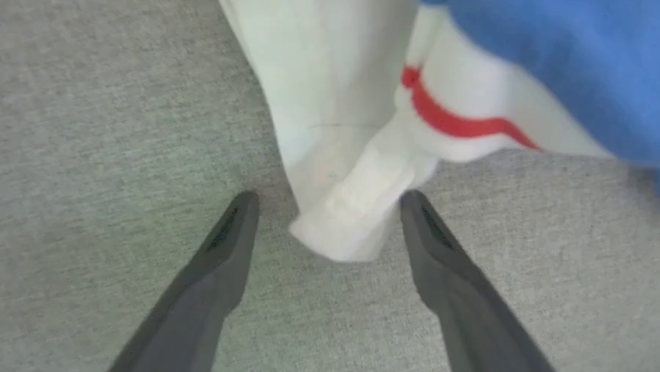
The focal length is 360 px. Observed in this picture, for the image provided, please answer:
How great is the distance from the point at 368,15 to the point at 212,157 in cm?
5.5

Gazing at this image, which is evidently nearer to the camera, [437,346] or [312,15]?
[312,15]

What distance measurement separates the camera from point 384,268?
0.114m

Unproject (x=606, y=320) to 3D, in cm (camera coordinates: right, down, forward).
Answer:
(10.3, 5.0, 13.3)

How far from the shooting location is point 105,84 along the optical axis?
0.088m

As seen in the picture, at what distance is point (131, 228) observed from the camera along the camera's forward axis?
10.1 centimetres

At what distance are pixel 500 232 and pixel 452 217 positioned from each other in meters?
0.017

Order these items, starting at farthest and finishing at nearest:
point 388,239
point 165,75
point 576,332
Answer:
point 576,332, point 388,239, point 165,75

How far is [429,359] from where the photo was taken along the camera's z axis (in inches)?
5.16

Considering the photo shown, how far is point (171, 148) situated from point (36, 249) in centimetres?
5.4

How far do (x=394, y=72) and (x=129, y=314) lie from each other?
110 millimetres

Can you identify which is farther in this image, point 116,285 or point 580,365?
point 580,365

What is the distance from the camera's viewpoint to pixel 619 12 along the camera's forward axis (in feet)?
0.171

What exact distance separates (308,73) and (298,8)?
0.016 m

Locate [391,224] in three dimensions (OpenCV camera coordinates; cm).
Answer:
(1.8, 1.1, 10.6)

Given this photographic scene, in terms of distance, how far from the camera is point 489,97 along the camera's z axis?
0.207 ft

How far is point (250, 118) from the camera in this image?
9.4cm

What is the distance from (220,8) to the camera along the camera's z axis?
0.085 metres

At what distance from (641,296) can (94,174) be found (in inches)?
7.38

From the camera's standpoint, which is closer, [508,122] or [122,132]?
[508,122]

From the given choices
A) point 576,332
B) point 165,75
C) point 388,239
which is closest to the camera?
point 165,75

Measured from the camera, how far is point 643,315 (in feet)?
0.441

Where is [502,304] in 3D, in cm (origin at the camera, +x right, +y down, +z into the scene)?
(3.3, 2.3, 7.0)
